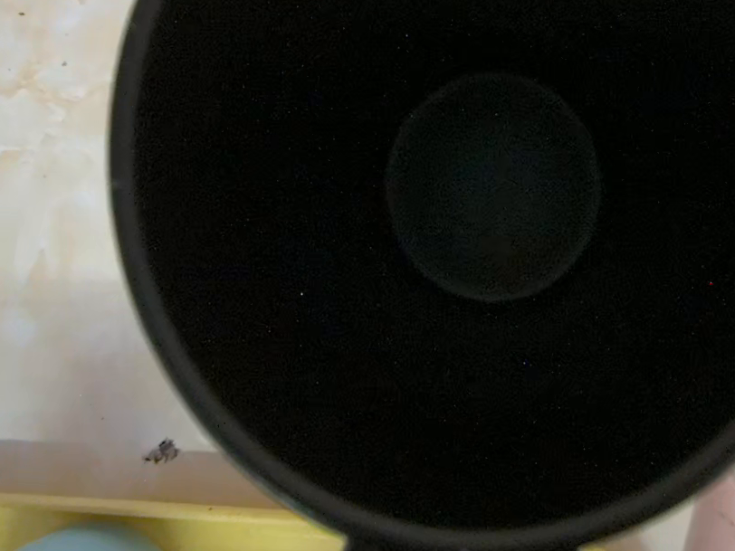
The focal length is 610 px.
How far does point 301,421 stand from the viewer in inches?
3.33

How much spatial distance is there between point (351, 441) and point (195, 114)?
1.84 inches

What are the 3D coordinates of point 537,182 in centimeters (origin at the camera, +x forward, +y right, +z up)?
(15.1, 4.4, 2.3)

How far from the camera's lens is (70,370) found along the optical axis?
0.829 feet

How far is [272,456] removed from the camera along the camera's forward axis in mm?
75

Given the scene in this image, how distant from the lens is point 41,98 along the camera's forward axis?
0.861ft

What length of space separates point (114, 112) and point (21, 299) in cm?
20.9

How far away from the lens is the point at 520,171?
0.152 metres

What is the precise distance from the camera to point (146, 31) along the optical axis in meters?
0.076

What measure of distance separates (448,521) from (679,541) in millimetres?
158

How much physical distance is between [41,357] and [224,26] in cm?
20.4

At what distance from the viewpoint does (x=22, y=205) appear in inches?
10.32

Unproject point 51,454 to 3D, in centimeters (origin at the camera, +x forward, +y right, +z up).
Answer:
(25.3, -10.9, -5.5)

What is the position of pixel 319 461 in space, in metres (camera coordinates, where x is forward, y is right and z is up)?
(0.079, -0.005, -0.019)

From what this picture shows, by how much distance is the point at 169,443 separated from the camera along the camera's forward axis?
240mm

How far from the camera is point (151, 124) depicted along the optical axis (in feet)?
0.261

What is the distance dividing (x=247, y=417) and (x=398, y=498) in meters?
0.020
